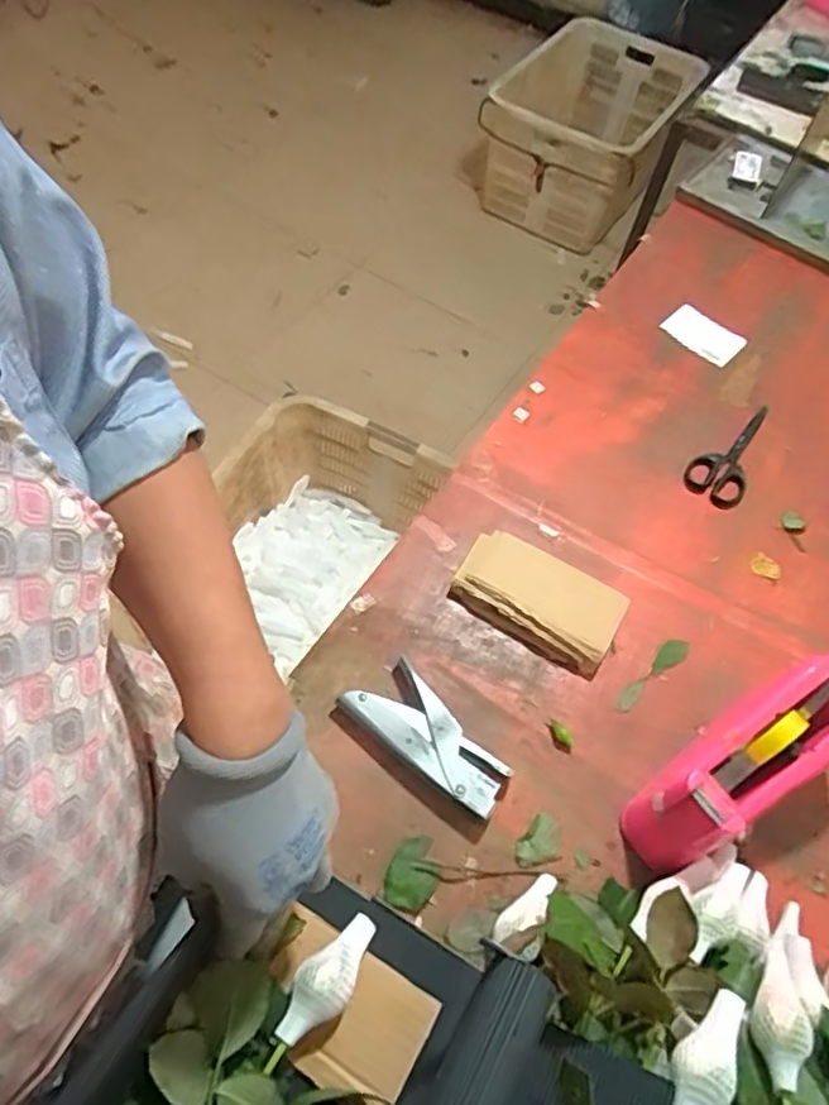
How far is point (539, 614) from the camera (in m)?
0.67
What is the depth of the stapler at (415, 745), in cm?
60.8
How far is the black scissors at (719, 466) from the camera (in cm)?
82.0
